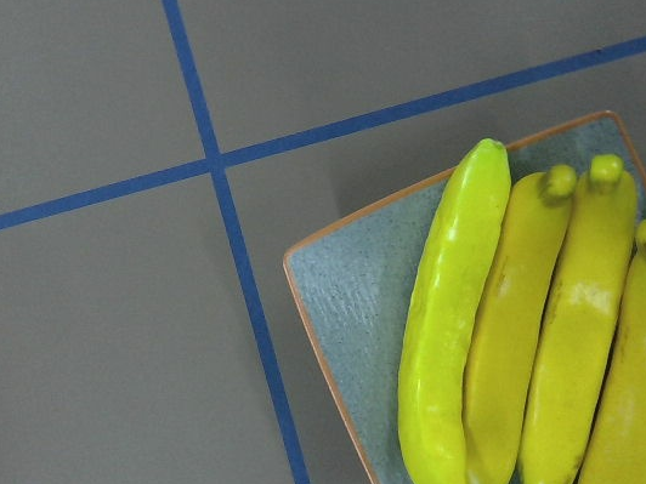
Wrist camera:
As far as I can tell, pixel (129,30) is 38 cm from the camera.
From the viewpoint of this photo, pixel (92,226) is 38 cm away.
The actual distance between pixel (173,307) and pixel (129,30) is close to 19 cm.
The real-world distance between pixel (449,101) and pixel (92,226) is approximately 26 cm.
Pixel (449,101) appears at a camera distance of 38 cm.
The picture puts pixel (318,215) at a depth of 38 cm.
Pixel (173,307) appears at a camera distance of 38 cm.
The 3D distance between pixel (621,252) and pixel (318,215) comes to 18 cm.
